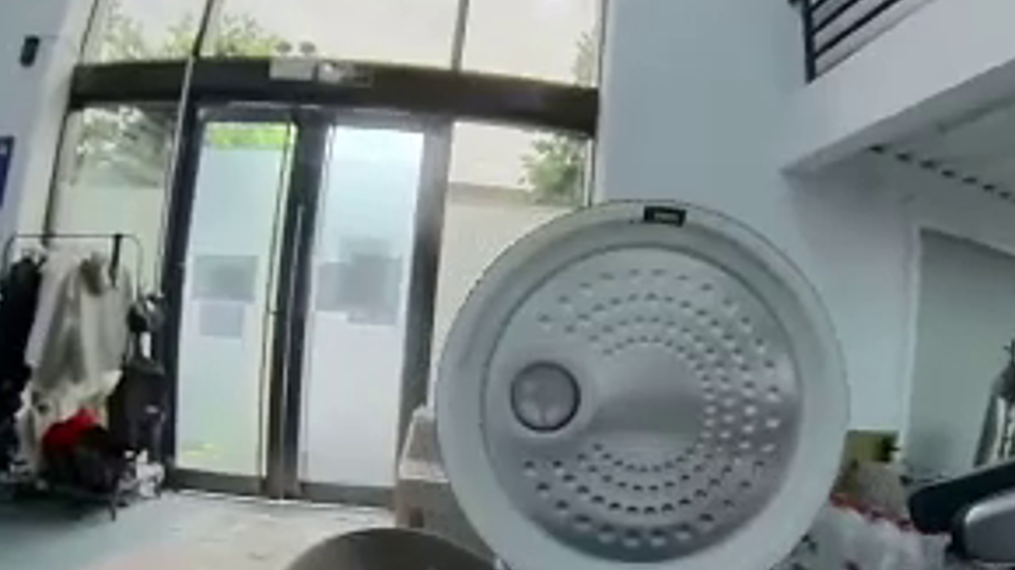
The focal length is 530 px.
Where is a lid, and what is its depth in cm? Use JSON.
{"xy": [638, 396], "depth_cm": 38.2}
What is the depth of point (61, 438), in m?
2.54
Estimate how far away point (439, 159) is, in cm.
343.7
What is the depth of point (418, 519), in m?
2.50
